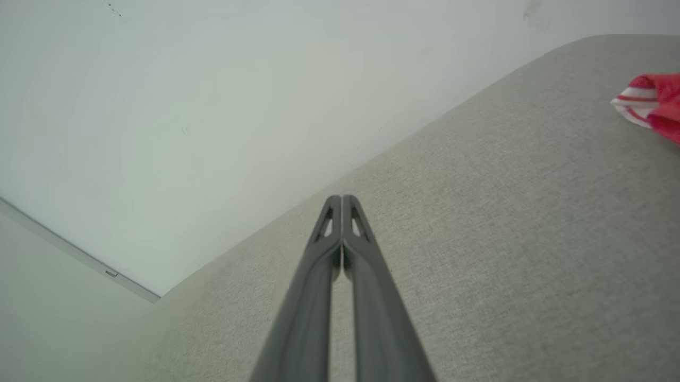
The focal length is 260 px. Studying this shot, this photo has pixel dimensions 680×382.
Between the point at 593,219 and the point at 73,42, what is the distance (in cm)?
88.3

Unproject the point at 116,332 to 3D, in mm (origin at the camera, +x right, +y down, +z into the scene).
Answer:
(-741, 482, 835)

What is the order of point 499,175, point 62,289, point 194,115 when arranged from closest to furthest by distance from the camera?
point 499,175
point 194,115
point 62,289

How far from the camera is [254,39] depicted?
51.8 centimetres

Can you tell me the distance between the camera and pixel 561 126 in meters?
0.24

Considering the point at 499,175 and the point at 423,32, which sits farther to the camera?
the point at 423,32

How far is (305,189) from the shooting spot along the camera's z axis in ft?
2.29

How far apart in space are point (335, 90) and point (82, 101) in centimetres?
59.7

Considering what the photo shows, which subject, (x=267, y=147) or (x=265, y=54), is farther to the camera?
(x=267, y=147)

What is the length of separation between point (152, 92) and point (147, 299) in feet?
2.64

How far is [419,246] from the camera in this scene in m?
0.24

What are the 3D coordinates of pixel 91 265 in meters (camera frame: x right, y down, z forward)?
(-0.849, 0.265, 0.860)

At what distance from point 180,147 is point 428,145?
593 millimetres

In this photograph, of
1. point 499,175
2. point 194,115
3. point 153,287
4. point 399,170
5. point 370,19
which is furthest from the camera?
point 153,287

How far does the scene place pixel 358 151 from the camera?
25.22 inches

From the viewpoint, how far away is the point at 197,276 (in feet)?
1.97

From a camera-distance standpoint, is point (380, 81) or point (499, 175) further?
point (380, 81)

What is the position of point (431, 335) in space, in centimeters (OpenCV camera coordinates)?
(6.5, 10.3, 18.0)

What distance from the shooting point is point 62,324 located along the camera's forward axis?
731 millimetres

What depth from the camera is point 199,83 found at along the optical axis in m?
0.56

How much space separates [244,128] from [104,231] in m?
0.62

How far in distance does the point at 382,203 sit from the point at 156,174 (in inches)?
25.91

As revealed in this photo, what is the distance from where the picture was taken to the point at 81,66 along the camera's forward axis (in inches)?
21.51
